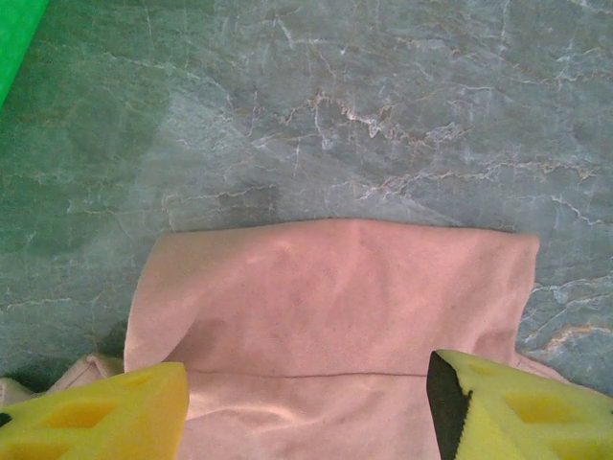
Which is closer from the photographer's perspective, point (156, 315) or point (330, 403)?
point (156, 315)

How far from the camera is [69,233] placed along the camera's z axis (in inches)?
6.87

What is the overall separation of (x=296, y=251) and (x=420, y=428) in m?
0.123

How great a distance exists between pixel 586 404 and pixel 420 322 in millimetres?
142

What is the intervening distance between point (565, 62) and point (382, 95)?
10.6 cm

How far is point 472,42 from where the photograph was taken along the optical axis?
0.640ft

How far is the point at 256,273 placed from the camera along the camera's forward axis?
0.590ft

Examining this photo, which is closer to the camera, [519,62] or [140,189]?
[140,189]

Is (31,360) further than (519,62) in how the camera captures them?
No

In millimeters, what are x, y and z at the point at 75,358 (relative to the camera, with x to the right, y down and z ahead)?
(-109, 61, 179)

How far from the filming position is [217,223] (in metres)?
0.184

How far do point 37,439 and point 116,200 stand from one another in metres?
0.136

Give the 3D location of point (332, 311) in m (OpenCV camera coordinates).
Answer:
(0.016, 0.042, 0.194)

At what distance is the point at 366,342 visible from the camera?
0.199 m

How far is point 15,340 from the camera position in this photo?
17.5 cm

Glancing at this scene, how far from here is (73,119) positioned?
0.561 ft

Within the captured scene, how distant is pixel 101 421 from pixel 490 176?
20.4 centimetres

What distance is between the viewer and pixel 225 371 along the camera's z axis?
0.183 metres

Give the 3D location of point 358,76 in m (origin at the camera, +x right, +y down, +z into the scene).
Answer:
(0.028, -0.077, 0.188)

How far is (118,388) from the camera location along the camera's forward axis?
0.074 meters

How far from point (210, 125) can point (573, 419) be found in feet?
0.553
